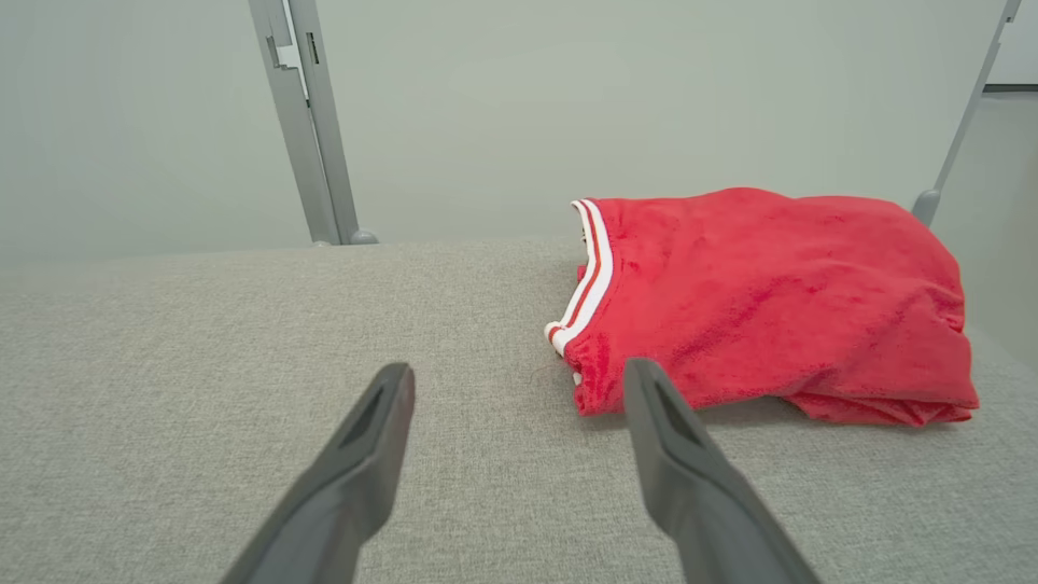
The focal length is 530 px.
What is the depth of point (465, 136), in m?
0.70
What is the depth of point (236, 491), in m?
0.23
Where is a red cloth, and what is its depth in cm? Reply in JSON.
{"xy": [788, 296], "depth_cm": 25.4}
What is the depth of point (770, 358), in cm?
24.1
